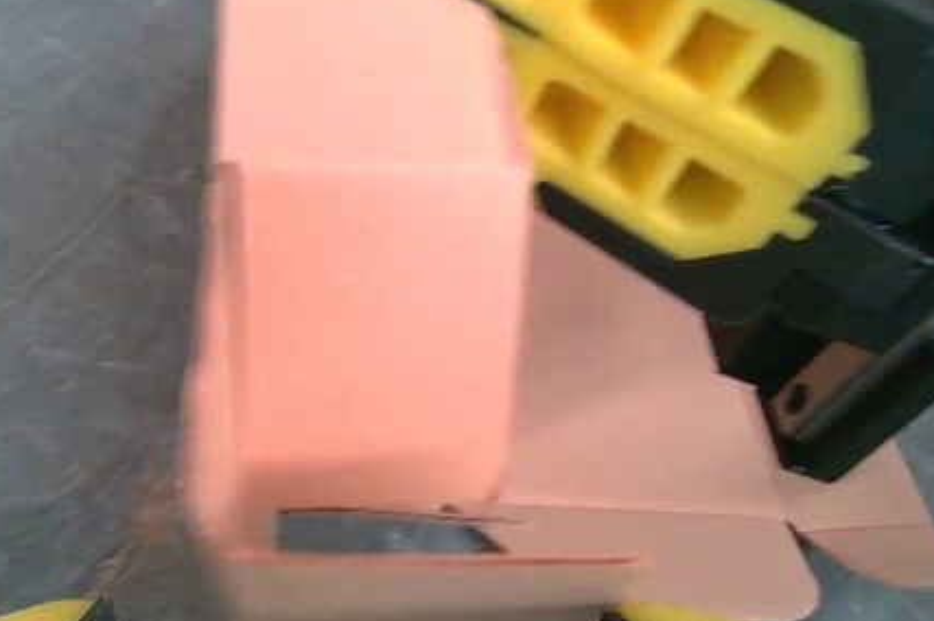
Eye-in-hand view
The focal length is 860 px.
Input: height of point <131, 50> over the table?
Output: 0cm.
